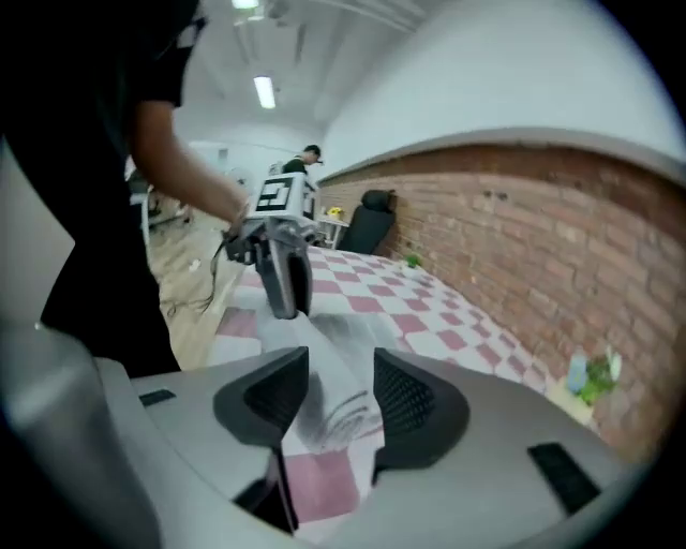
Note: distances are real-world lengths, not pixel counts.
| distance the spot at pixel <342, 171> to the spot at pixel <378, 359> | 2.46 m |
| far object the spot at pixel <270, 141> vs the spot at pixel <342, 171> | The spot at pixel <270, 141> |
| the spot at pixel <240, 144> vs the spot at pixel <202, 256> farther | The spot at pixel <240, 144> |
